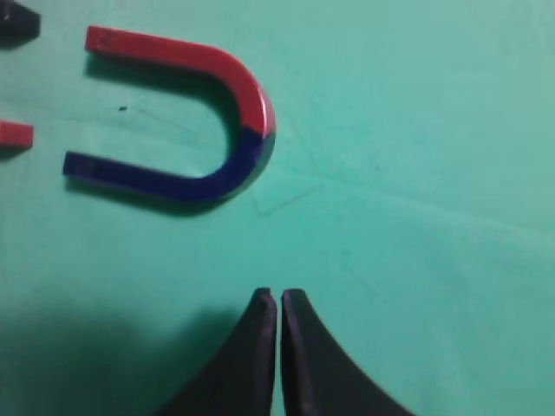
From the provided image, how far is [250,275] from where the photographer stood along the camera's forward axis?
0.20 meters

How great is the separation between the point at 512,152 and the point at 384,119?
5.4 centimetres

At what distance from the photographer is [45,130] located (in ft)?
0.69

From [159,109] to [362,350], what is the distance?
0.14m

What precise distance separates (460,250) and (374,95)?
0.08 meters

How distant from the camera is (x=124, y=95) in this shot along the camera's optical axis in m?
0.20

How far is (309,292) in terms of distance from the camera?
194 mm

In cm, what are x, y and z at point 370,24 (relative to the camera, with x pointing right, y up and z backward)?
(4.0, 7.3, -18.6)

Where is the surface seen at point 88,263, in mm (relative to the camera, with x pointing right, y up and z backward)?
(-94, -35, -210)

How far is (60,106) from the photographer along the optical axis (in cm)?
21.0

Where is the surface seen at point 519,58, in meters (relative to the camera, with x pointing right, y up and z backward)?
(0.099, 0.055, -0.176)

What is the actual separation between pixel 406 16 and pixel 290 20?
5.0 cm

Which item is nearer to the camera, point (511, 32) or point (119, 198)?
point (511, 32)

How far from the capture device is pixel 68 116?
20.9 cm

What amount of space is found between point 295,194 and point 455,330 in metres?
0.09

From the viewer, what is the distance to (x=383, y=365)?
19.0 centimetres

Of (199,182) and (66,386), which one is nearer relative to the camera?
(199,182)

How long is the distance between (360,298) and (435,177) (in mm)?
63

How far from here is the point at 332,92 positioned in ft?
0.63

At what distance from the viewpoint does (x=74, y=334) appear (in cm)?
21.0
